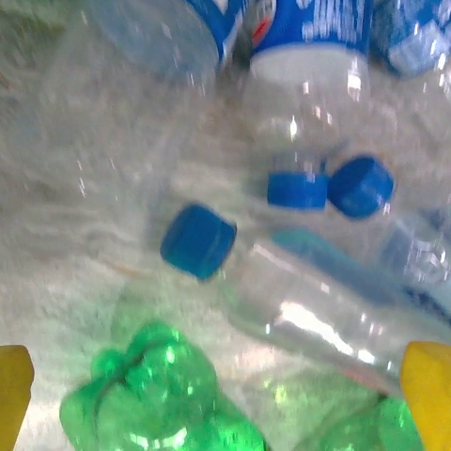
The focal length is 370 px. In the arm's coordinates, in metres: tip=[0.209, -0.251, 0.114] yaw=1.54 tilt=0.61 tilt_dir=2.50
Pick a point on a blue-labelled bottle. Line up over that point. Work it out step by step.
Blue-labelled bottle: pixel (440, 249)
Going straight down, the gripper lands at: (141, 304)
Offset right in the picture: about 0.151 m
Offset up in the picture: about 0.027 m
Picture right, in the arm's axes = (cos(yaw), sin(yaw)) = (cos(1.54), sin(1.54)) = (0.031, 1.000)
Picture up, in the arm's axes = (-sin(yaw), cos(yaw)) = (-1.000, 0.031)
Move = offset right * picture right + offset up * picture up = 0.151 * (0.031, 1.000) + 0.027 * (-1.000, 0.031) = (-0.022, 0.152) m
Target = tip + move = (0.209, -0.251) + (-0.022, 0.152) = (0.187, -0.099) m
Length of the move = sqrt((-0.022)^2 + 0.152^2) = 0.154 m
Lined up before moving (within 0.02 m)? 0.154 >= 0.02, so no
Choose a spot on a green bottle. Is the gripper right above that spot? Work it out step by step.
Green bottle: pixel (153, 396)
Going straight down, the gripper lands at: (141, 304)
Offset right in the picture: about -0.004 m
Offset up in the picture: about -0.027 m
Picture right, in the arm's axes = (cos(yaw), sin(yaw)) = (cos(1.54), sin(1.54)) = (0.031, 1.000)
Picture up, in the arm's axes = (-sin(yaw), cos(yaw)) = (-1.000, 0.031)
Move = offset right * picture right + offset up * picture up = -0.004 * (0.031, 1.000) + (-0.027) * (-1.000, 0.031) = (0.027, -0.005) m
Target = tip + move = (0.209, -0.251) + (0.027, -0.005) = (0.236, -0.256) m
Length of the move = sqrt(0.027^2 + (-0.005)^2) = 0.027 m
Lined up (within 0.02 m)? 0.027 >= 0.02, so no
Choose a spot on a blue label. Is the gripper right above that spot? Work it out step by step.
Blue label: pixel (341, 23)
Going straight down, the gripper lands at: (141, 304)
Offset right in the picture: about 0.073 m
Offset up in the picture: about 0.124 m
Picture right, in the arm's axes = (cos(yaw), sin(yaw)) = (cos(1.54), sin(1.54)) = (0.031, 1.000)
Picture up, in the arm's axes = (-sin(yaw), cos(yaw)) = (-1.000, 0.031)
Move = offset right * picture right + offset up * picture up = 0.073 * (0.031, 1.000) + 0.124 * (-1.000, 0.031) = (-0.122, 0.077) m
Target = tip + move = (0.209, -0.251) + (-0.122, 0.077) = (0.087, -0.174) m
Length of the move = sqrt((-0.122)^2 + 0.077^2) = 0.144 m
Lined up (within 0.02 m)? 0.144 >= 0.02, so no
